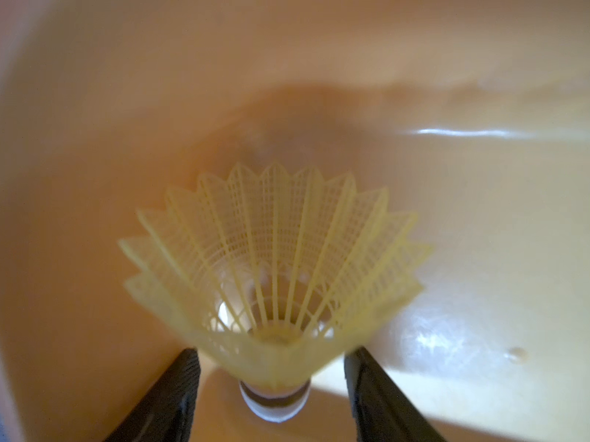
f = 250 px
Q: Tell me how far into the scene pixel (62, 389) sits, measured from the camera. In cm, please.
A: roughly 4.7 centimetres
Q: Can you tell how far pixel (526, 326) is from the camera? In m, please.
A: roughly 0.087 metres
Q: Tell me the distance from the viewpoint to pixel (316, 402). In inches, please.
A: roughly 4.3 inches
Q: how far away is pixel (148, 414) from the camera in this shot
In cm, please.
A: roughly 6.1 centimetres
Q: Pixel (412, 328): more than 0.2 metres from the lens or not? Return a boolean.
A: false
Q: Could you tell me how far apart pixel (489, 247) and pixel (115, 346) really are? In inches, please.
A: roughly 4.3 inches
